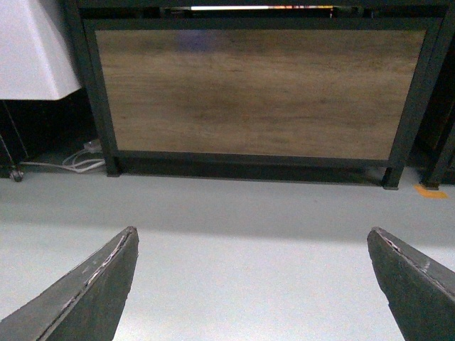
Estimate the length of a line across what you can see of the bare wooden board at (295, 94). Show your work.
Actual span ~ 98.0 cm
Edge pixels: (108, 93), (406, 95)
Span in the image = sqrt((406 - 108)**2 + (95 - 93)**2) = 298 px
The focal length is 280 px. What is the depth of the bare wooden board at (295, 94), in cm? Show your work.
Depth = focal length * actual span / span in the image = 280 * 98.0 / 298 = 92.1 cm
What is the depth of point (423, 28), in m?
0.793
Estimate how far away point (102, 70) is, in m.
0.935
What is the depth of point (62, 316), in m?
0.062
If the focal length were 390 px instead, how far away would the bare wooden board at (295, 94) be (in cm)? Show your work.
Depth = focal length * actual span / span in the image = 390 * 98.0 / 298 = 128.3 cm
